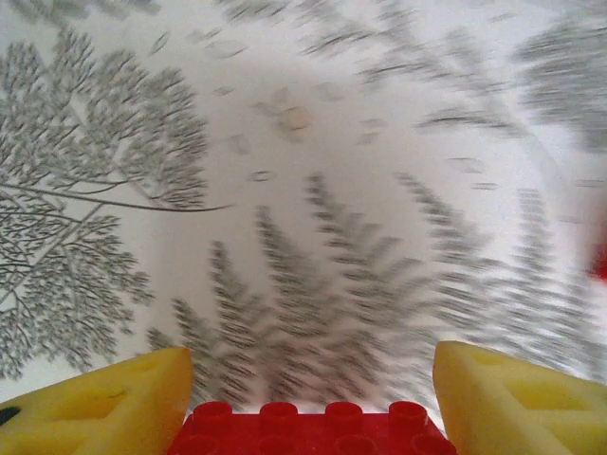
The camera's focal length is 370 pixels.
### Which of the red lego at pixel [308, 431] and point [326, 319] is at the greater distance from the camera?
point [326, 319]

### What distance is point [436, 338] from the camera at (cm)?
11.9

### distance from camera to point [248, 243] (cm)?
11.7

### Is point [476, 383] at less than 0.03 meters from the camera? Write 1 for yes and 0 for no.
0

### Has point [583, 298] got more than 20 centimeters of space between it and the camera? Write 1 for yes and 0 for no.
0

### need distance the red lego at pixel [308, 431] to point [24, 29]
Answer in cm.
14.4

